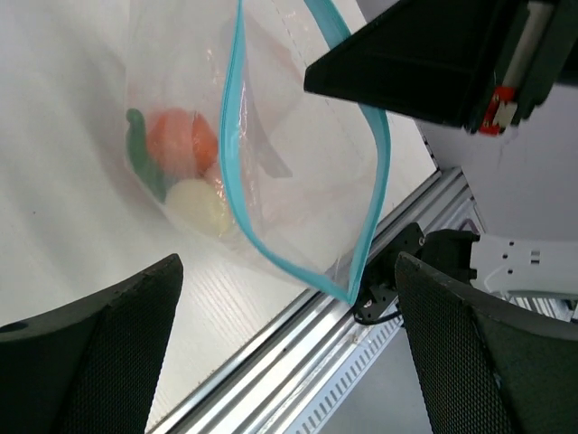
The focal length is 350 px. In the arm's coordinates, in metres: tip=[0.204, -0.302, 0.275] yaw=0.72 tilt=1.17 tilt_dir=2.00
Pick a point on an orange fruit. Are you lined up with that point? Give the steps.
Orange fruit: pixel (181, 141)
Spot straight below the gripper: (150, 279)
Gap right in the image ≈ 0.018 m
Gap up in the image ≈ 0.151 m
Image right, in the arm's axes = (cos(yaw), sin(yaw)) = (cos(0.72), sin(0.72)) = (0.752, 0.659)
Image up, in the arm's axes = (-sin(yaw), cos(yaw)) = (-0.659, 0.752)
Move = gap right × image right + gap up × image up = 0.018 × (0.752, 0.659) + 0.151 × (-0.659, 0.752) = (-0.086, 0.125) m
Goal = tip + move = (0.204, -0.302) + (-0.086, 0.125) = (0.118, -0.177) m
Distance to move = √((-0.086)² + 0.125²) = 0.152 m
Lined up (within 0.02 m)? 0.152 ≥ 0.02, so no
